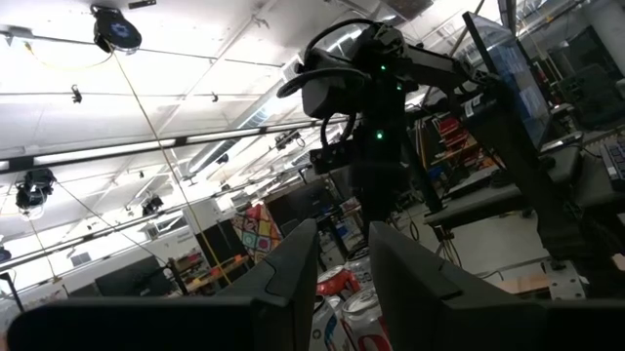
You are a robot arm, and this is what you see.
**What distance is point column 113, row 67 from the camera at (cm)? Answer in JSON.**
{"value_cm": 272.2}

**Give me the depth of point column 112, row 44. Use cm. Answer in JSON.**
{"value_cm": 216.6}

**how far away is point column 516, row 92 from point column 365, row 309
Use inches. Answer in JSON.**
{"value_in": 34.4}

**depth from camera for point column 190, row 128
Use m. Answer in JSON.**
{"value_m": 4.105}

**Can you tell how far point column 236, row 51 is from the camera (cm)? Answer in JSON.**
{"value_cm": 341.1}

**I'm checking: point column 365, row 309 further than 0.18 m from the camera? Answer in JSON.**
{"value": true}

